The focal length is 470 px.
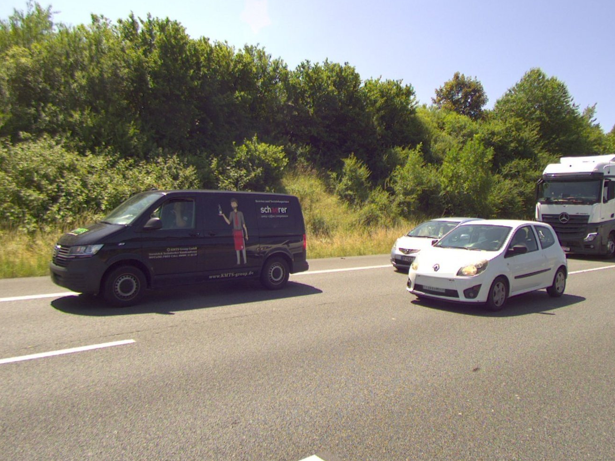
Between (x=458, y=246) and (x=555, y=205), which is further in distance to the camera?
(x=555, y=205)

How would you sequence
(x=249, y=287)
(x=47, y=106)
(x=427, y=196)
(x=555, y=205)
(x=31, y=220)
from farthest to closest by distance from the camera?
(x=427, y=196) > (x=47, y=106) > (x=555, y=205) > (x=31, y=220) > (x=249, y=287)

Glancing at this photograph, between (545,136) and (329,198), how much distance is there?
30.0m

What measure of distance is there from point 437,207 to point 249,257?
23.0 metres

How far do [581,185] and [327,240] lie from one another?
10.9 metres

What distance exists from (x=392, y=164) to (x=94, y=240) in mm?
26257

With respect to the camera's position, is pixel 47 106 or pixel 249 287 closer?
pixel 249 287

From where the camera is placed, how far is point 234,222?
8693mm

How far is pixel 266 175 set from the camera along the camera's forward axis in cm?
2294

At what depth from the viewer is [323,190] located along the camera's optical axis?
2691 cm

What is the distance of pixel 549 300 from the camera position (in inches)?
342

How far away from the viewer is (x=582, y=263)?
50.6ft

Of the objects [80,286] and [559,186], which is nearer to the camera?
[80,286]

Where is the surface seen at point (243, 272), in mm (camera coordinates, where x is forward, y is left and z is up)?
(8970, 1216, -780)

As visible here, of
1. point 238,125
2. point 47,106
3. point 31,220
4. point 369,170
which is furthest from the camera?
point 369,170

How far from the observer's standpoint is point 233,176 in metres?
21.3

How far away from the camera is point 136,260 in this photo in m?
7.86

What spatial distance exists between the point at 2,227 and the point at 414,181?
20430 mm

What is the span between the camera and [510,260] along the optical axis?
7876 millimetres

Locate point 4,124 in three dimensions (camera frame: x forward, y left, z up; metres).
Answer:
(18.64, 12.10, 4.08)

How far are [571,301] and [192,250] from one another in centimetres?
689

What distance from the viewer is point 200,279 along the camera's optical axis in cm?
839

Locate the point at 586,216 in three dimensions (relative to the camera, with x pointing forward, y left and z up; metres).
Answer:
(17.41, -10.38, 0.51)
